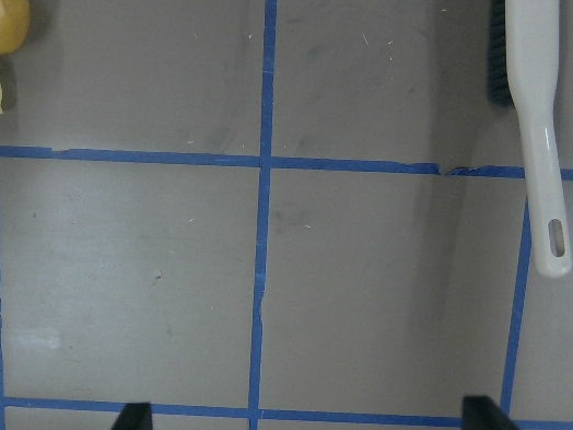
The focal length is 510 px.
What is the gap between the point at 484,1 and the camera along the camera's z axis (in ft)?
1.432

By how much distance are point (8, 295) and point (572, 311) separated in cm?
52.1

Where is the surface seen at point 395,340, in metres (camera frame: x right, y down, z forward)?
(0.101, 0.117, 0.473)

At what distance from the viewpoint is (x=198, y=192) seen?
1.477 ft

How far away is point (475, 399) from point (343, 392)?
0.356 m

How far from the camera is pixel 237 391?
0.476m

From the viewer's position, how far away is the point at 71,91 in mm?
437

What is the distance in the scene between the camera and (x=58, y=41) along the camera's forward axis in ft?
1.418

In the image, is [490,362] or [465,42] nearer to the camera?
[465,42]

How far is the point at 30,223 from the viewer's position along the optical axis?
45.0cm

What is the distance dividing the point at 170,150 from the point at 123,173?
1.85 inches

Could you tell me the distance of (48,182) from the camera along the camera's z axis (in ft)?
1.462

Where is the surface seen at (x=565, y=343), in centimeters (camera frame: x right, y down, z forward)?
(25.9, 11.9, 47.8)

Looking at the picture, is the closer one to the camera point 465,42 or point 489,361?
point 465,42

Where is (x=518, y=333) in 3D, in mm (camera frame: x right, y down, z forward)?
(215, 109, 476)

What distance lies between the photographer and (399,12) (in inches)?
17.15

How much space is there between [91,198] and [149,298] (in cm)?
10.4

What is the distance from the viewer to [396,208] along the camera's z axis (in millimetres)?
457

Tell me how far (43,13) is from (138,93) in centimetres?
10.5

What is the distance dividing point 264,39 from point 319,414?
34.6 cm

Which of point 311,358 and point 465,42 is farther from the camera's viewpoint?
point 311,358
